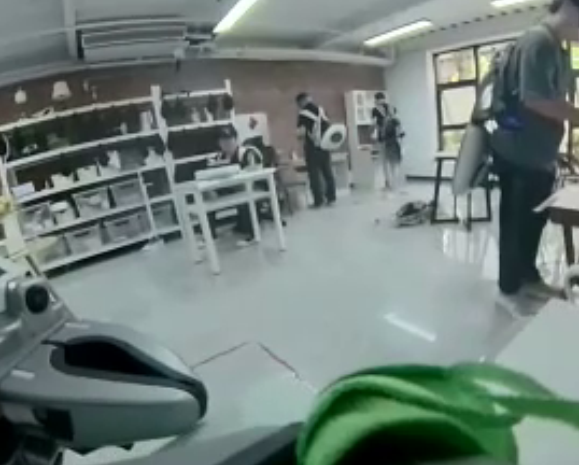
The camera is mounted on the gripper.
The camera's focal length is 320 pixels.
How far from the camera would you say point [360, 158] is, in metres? 5.56
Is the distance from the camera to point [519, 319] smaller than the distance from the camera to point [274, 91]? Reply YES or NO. YES
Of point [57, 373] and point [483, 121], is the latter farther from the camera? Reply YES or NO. YES
